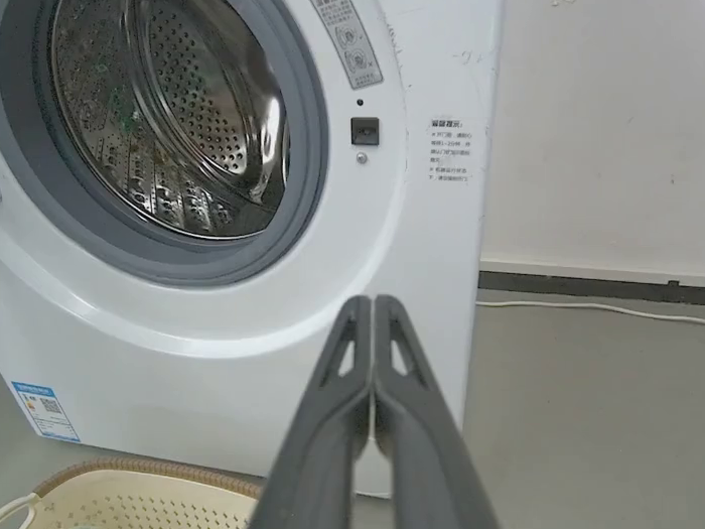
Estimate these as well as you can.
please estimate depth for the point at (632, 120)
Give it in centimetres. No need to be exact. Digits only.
80
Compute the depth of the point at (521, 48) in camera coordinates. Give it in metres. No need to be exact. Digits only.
0.79
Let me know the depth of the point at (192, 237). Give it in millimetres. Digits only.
589
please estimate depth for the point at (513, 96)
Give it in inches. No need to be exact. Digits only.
33
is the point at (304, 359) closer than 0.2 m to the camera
No
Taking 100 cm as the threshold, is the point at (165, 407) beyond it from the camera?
No
